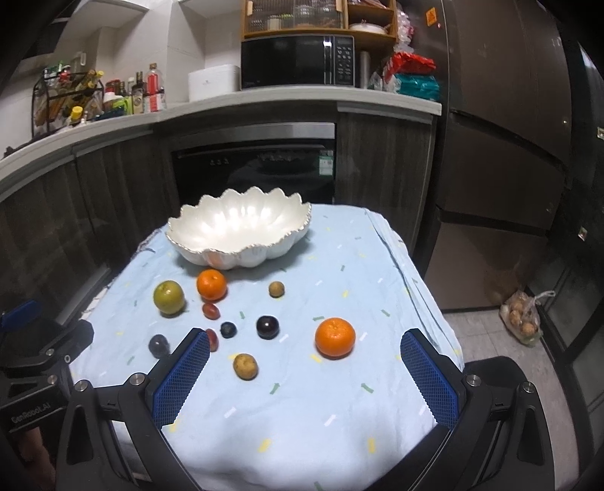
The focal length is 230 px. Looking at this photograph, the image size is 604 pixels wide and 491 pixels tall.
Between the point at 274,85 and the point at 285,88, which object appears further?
the point at 274,85

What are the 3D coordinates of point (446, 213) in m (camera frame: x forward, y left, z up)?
(0.636, -0.451, 0.151)

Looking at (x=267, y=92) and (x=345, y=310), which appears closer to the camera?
(x=345, y=310)

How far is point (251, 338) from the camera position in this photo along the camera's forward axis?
26.4cm

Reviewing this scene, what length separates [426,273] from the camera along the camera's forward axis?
752 mm

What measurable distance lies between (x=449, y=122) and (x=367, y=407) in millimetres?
730

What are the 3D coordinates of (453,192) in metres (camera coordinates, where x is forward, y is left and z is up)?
(0.592, -0.460, 0.214)

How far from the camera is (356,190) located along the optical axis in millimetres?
729

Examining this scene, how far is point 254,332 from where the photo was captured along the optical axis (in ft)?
0.90

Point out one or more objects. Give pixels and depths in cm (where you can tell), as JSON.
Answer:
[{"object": "built-in oven", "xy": [257, 166], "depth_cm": 70.3}, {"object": "pale counter", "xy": [264, 99], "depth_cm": 54.6}, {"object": "tall dark refrigerator", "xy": [506, 125]}, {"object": "microwave", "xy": [298, 62], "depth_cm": 62.3}]

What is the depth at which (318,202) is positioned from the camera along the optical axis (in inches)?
30.10

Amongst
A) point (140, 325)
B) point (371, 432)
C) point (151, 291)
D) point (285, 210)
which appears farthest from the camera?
point (285, 210)

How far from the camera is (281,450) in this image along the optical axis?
6.05 inches

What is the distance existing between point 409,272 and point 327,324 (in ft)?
0.64

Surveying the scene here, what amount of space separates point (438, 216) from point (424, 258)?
16.9 centimetres

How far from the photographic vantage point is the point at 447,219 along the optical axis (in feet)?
2.10

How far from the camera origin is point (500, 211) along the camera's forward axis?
0.59m

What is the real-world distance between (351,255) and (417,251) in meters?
0.54
